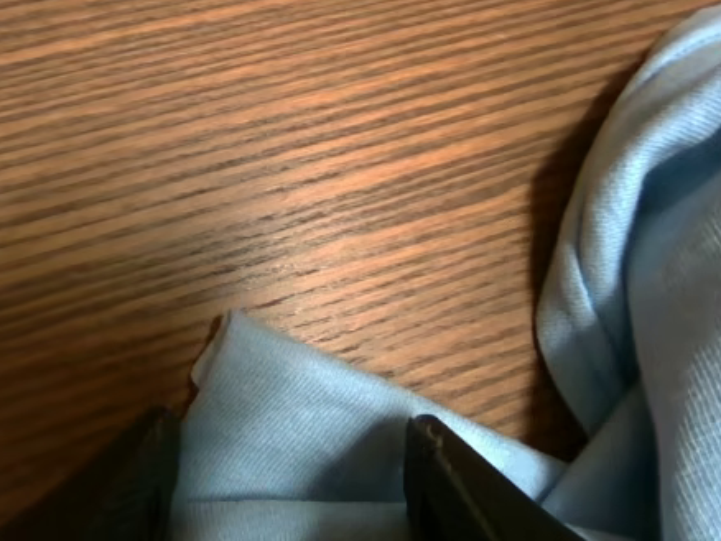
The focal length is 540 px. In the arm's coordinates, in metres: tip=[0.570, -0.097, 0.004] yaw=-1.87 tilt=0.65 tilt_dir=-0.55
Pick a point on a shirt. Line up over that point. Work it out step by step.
Shirt: at (310, 426)
Where the gripper would land: (286, 432)
Error right in the image ≈ 0.005 m
Error up in the image ≈ 0.001 m
Image right, in the arm's axes = (cos(yaw), sin(yaw)) = (cos(-1.87), sin(-1.87)) = (-0.295, -0.956)
Image up, in the arm's axes = (-sin(yaw), cos(yaw)) = (0.956, -0.295)
Move = error right * image right + error up * image up = 0.005 * (-0.295, -0.956) + 0.001 * (0.956, -0.295) = (-0.001, -0.005) m
Goal = tip + move = (0.570, -0.097) + (-0.001, -0.005) = (0.569, -0.102) m
Distance to move = sqrt((-0.001)^2 + (-0.005)^2) = 0.005 m
Lined up before moving (within 0.02 m)? 0.005 < 0.02, so yes
